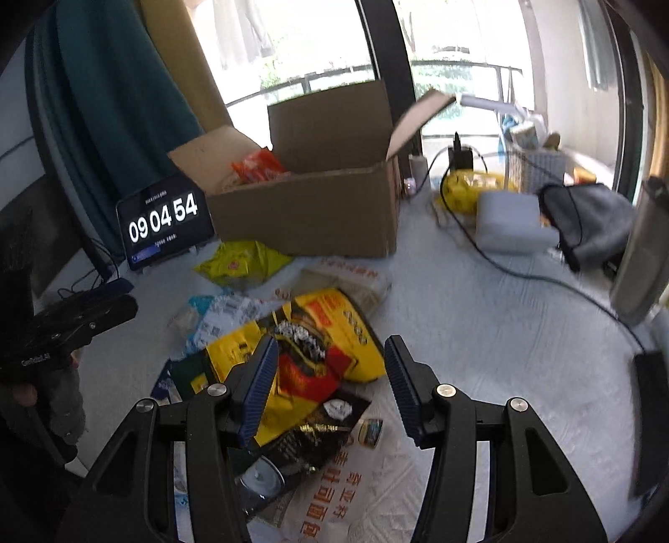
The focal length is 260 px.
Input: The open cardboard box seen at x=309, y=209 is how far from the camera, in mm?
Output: About 316 millimeters from the camera.
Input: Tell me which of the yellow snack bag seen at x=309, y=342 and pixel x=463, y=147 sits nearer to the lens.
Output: The yellow snack bag seen at x=309, y=342, by the look of it.
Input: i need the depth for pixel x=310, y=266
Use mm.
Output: Approximately 332 millimeters.
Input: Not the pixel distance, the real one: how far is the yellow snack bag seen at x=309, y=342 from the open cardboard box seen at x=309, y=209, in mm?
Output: Roughly 177 millimeters in a straight line.
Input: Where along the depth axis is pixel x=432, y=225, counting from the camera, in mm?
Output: Approximately 378 millimeters.
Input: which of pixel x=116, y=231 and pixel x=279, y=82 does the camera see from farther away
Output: Farther: pixel x=279, y=82
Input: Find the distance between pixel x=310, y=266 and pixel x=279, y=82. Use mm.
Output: Approximately 1843 millimeters.
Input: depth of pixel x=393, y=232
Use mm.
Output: I'd say 320 millimeters.
